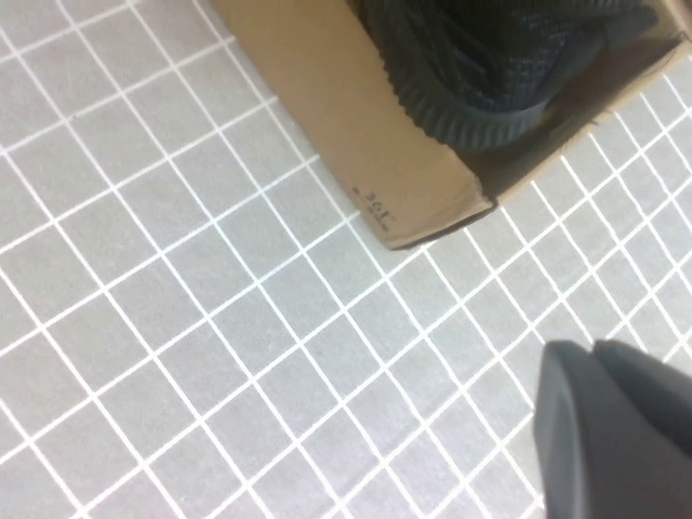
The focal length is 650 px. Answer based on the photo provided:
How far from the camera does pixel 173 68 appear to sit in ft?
1.390

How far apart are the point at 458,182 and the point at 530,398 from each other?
0.687 ft

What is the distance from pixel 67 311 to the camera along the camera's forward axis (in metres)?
0.372

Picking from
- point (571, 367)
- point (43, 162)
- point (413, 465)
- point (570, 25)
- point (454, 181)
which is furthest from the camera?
point (413, 465)

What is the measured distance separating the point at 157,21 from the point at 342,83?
143 millimetres

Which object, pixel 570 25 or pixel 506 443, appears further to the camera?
pixel 506 443

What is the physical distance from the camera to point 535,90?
314 millimetres

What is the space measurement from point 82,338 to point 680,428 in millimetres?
343

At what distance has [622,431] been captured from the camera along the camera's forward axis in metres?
0.084

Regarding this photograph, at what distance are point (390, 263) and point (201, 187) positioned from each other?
13.9cm

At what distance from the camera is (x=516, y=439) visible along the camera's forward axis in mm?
465

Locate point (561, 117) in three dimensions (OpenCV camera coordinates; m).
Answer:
(0.180, -0.120, 0.525)

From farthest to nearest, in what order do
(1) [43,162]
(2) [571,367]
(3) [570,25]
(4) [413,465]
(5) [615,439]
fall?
1. (4) [413,465]
2. (1) [43,162]
3. (3) [570,25]
4. (2) [571,367]
5. (5) [615,439]

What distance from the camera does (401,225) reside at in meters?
0.417

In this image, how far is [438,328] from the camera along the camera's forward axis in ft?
1.506

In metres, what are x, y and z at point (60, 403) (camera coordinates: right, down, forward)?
(-0.153, 0.076, 0.362)

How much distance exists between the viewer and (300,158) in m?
0.445

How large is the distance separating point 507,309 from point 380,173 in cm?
15.9

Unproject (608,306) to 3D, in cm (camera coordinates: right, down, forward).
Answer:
(21.5, 3.2, 52.0)

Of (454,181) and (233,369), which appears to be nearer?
(454,181)

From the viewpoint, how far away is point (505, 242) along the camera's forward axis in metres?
0.495

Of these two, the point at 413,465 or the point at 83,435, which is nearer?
the point at 83,435

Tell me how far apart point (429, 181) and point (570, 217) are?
8.32 inches
